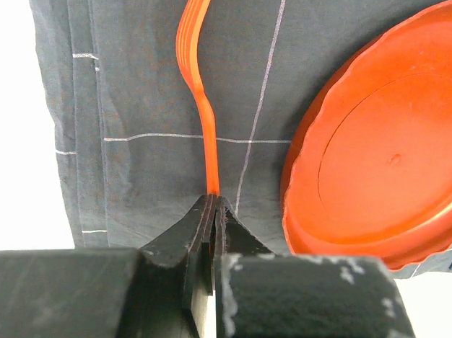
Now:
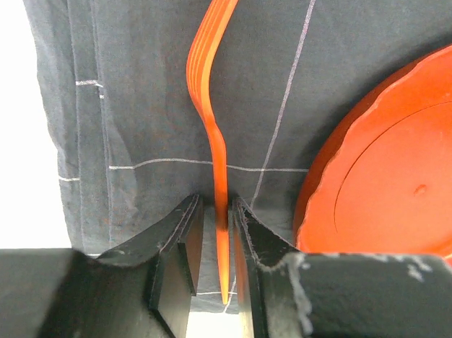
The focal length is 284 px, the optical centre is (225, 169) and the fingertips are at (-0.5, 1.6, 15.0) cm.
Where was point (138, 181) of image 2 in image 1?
[132, 154]
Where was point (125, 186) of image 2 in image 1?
[120, 159]
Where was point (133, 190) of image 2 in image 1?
[127, 164]
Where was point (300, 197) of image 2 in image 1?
[285, 170]
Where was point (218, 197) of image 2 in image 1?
[209, 172]
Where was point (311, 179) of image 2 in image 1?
[293, 151]
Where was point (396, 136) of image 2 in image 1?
[369, 108]
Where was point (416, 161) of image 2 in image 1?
[389, 131]
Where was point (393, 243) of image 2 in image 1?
[373, 213]
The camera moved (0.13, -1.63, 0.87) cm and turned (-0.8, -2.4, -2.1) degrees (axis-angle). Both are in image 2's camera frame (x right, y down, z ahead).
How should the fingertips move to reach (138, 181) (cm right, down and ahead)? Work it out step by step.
Same point in image 1: (132, 154)
Lens distortion: small
Corrected for the turn = (132, 154) rotated by (0.8, 2.4, 2.1) degrees = (146, 147)
Disparity in y = 147 - 181 = -34 px
Pixels from centre = 147 - 169 = -22 px
Depth = (focal length * move down - pixels from centre * move ahead) / disparity = (284 * (-1.63) - (-22) * 0.87) / (-34) = (-462.92 - (-19.14)) / (-34) = -443.78 / (-34) = 13.1 cm
Right of the camera = (x - centre x) * depth / focal length = (138 - 225) * 13.1 / 284 = -4.0 cm
Down from the camera = (y - centre y) * depth / focal length = (181 - 169) * 13.1 / 284 = 0.6 cm
From the fingertips = (right, down, depth) - fingertips = (-4.0, 0.6, 13.1) - (-0.5, 1.6, 15.0) = (-3.5, -1.0, -1.9) cm
Would the fingertips close on that exact spot? no
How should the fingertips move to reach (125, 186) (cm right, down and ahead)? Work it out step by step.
Same point in image 1: (120, 159)
Lens distortion: small
Corrected for the turn = (120, 159) rotated by (0.8, 2.4, 2.1) degrees = (134, 152)
Disparity in y = 152 - 186 = -34 px
Pixels from centre = 152 - 169 = -17 px
Depth = (focal length * move down - pixels from centre * move ahead) / disparity = (284 * (-1.63) - (-17) * 0.87) / (-34) = (-462.92 - (-14.79)) / (-34) = -448.13 / (-34) = 13.2 cm
Right of the camera = (x - centre x) * depth / focal length = (125 - 225) * 13.2 / 284 = -4.6 cm
Down from the camera = (y - centre y) * depth / focal length = (186 - 169) * 13.2 / 284 = 0.8 cm
From the fingertips = (right, down, depth) - fingertips = (-4.6, 0.8, 13.2) - (-0.5, 1.6, 15.0) = (-4.1, -0.8, -1.8) cm
Would the fingertips close on that exact spot? no
